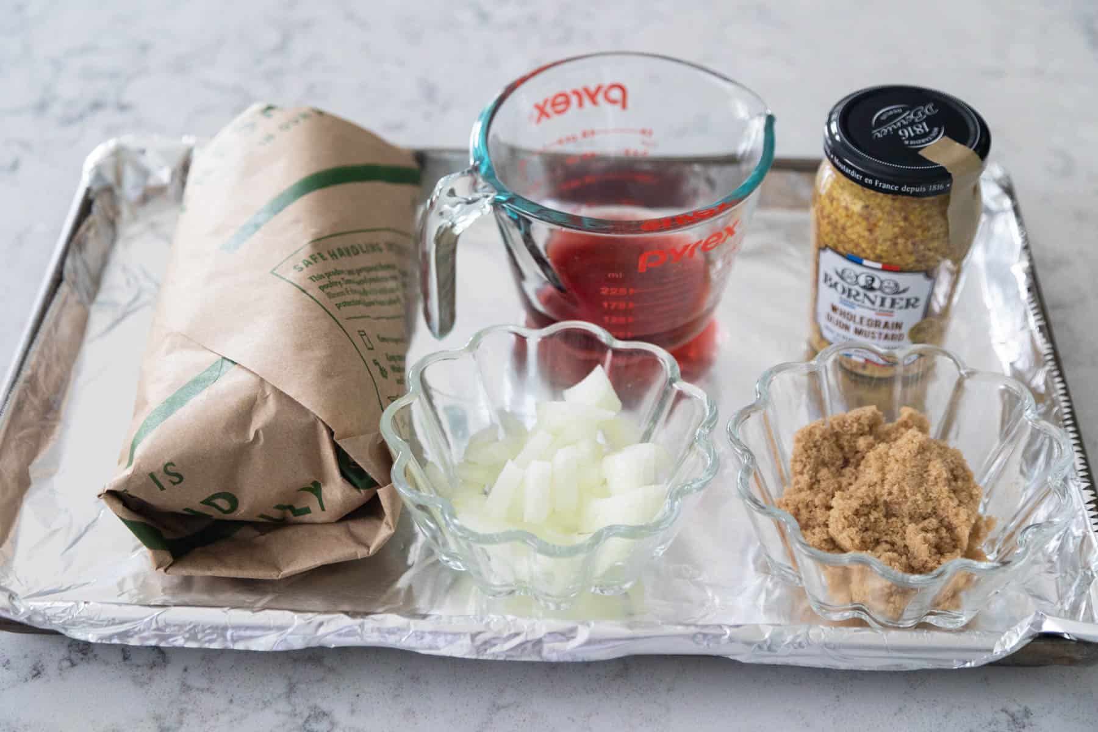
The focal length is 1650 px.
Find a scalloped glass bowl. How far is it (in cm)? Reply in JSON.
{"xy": [955, 419], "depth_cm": 55.8}
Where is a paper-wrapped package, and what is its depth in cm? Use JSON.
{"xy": [274, 352], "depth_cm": 51.9}
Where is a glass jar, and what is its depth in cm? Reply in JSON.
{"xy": [893, 216], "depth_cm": 53.2}
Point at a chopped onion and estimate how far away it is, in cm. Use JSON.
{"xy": [561, 468], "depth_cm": 51.4}
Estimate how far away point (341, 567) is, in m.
0.526
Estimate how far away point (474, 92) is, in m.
0.759
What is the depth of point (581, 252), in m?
0.565
